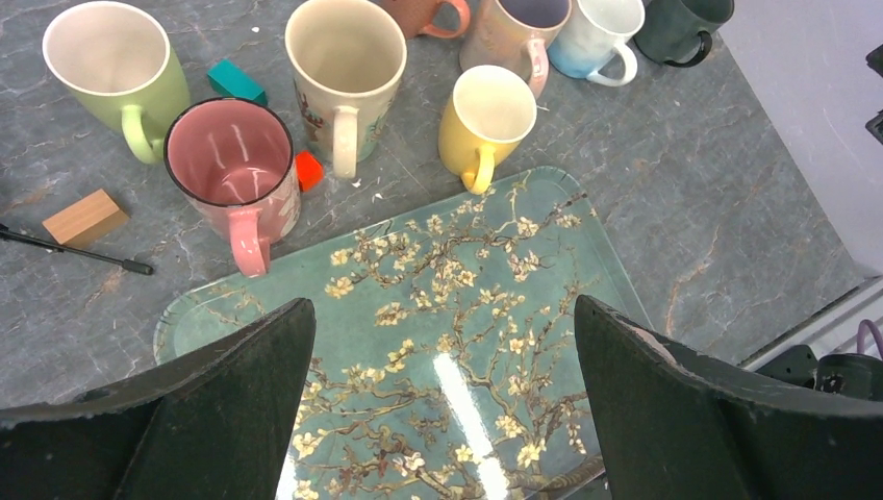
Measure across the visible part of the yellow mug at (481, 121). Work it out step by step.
Real span ~ 11.3 cm
Opposite edges: (447, 167), (517, 75)
Span in pixels = sqrt((517 - 447)**2 + (167 - 75)**2) = 116 px
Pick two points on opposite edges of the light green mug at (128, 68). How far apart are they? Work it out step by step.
Real span ~ 8.4 cm
Opposite edges: (87, 110), (165, 32)
Span in pixels = sqrt((165 - 87)**2 + (110 - 32)**2) = 110 px
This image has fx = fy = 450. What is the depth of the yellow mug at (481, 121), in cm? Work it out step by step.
Distance = focal length * real span / span in pixels = 450 * 11.3 / 116 = 43.8 cm
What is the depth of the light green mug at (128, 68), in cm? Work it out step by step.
Distance = focal length * real span / span in pixels = 450 * 8.4 / 110 = 34.4 cm
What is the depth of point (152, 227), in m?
0.402
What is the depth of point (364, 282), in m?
0.433
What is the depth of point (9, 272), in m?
0.366
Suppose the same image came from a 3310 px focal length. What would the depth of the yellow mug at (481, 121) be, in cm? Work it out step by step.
Distance = focal length * real span / span in pixels = 3310 * 11.3 / 116 = 322.4 cm
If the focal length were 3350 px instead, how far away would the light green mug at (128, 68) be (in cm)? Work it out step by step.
Distance = focal length * real span / span in pixels = 3350 * 8.4 / 110 = 255.8 cm
